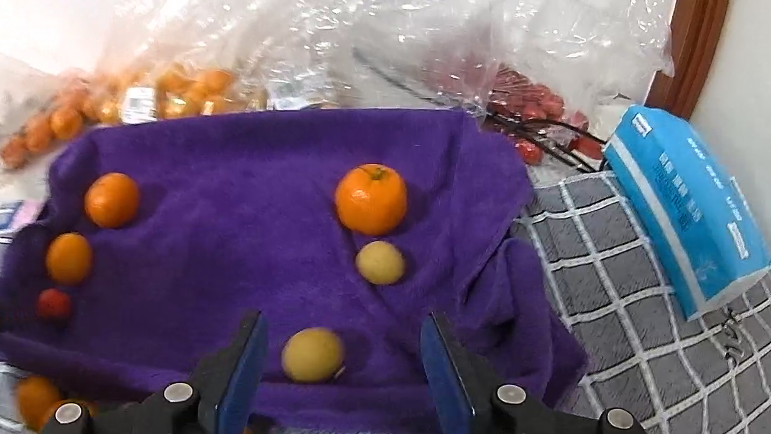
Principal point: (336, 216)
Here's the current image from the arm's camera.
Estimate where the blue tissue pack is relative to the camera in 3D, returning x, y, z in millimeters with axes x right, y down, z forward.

(219, -54, 203)

